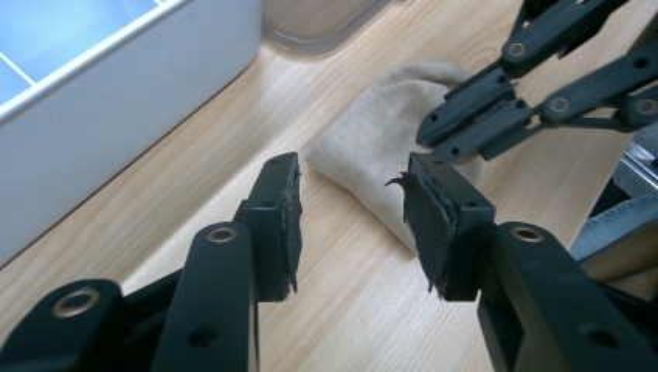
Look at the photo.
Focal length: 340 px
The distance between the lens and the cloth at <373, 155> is 18.5 centimeters.
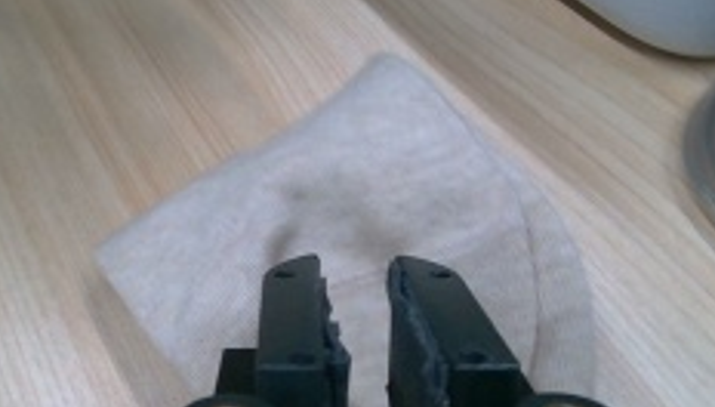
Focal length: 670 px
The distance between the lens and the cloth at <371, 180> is 12.6 centimeters.
